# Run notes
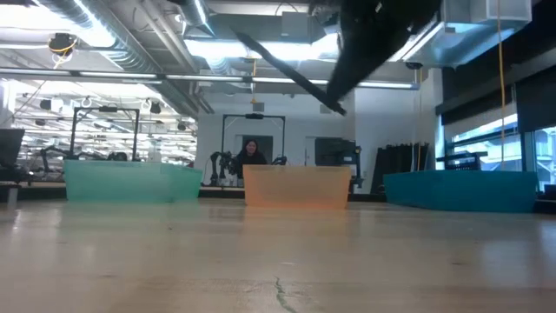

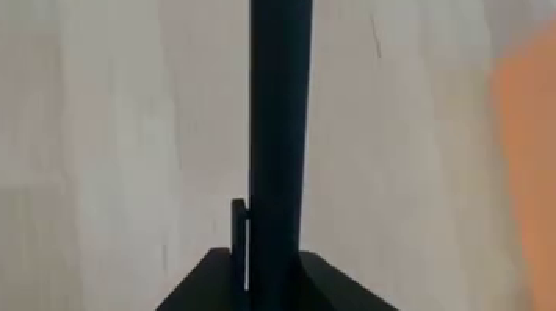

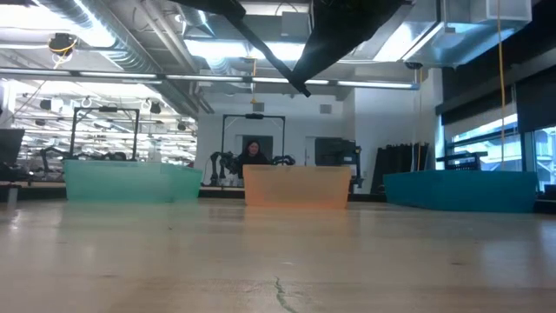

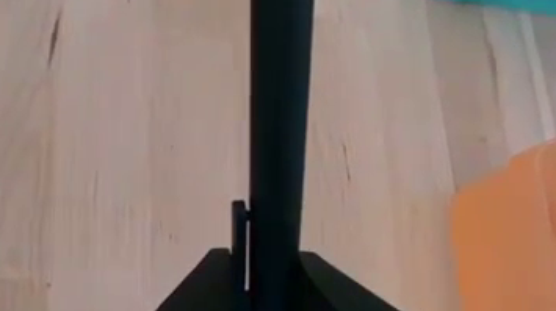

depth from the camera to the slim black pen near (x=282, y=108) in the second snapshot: 9 cm
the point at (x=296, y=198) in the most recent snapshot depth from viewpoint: 10 cm
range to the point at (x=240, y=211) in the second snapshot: 10 cm
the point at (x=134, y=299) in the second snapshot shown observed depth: 21 cm
